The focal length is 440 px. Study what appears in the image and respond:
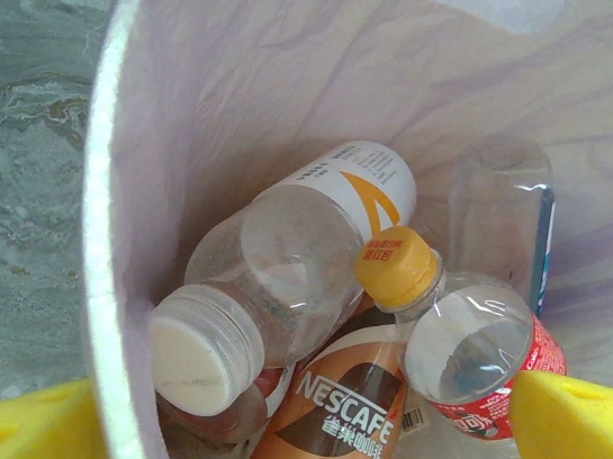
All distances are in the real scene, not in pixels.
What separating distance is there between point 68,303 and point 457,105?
29.0 cm

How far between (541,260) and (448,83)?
10.2cm

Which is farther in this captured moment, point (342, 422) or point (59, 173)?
point (59, 173)

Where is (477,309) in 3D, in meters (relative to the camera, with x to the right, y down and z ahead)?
(0.068, 0.032, 0.174)

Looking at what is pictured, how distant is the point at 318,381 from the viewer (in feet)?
0.66

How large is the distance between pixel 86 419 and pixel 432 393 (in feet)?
0.46

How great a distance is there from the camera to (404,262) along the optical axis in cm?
16.6

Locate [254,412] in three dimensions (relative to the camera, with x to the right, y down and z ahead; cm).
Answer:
(-2.3, 8.1, 19.4)

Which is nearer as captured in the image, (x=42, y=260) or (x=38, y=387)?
(x=38, y=387)

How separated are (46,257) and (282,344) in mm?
235

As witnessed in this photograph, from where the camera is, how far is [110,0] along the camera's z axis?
0.42 meters

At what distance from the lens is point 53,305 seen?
12.18 inches

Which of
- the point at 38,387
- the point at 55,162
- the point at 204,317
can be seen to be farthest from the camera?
the point at 55,162

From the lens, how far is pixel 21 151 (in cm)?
34.0

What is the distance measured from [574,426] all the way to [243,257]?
119mm

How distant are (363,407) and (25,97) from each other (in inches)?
13.97

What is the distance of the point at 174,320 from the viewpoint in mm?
133

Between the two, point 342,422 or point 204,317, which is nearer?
point 204,317

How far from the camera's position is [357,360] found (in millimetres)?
203

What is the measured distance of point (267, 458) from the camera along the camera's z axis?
19.0 cm

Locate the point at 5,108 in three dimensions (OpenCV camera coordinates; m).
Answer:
(-0.238, -0.096, 0.347)

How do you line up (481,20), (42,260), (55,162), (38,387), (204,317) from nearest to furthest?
1. (204,317)
2. (481,20)
3. (38,387)
4. (42,260)
5. (55,162)

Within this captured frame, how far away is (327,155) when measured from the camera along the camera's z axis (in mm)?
227
